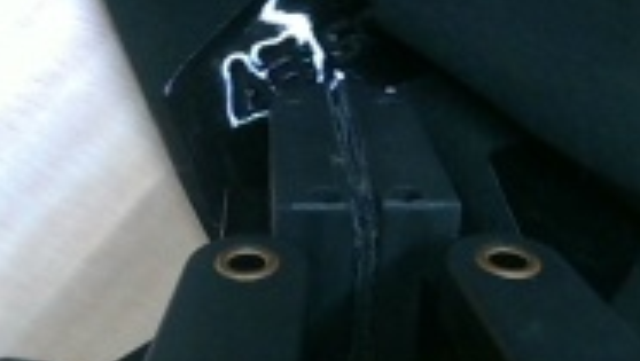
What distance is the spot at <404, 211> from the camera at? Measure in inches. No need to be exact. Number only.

3

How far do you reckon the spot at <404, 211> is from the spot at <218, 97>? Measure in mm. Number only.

33

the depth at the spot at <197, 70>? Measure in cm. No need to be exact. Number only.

10

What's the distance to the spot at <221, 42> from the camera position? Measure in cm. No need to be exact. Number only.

10

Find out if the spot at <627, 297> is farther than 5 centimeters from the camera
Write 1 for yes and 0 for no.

1

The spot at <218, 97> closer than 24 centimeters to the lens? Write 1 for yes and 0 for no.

1

